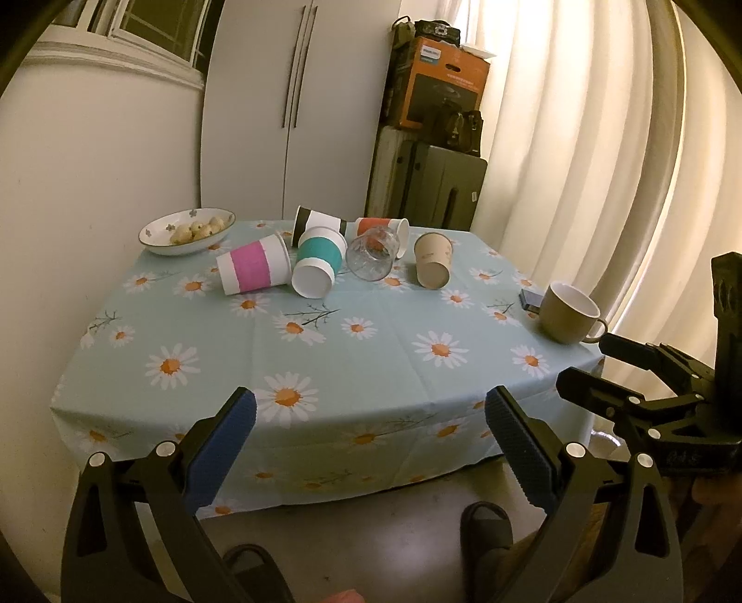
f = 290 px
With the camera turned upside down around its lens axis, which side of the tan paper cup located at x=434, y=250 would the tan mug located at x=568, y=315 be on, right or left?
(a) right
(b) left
b
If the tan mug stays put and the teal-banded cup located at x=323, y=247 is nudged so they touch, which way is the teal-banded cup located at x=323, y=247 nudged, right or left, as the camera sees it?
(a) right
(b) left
a
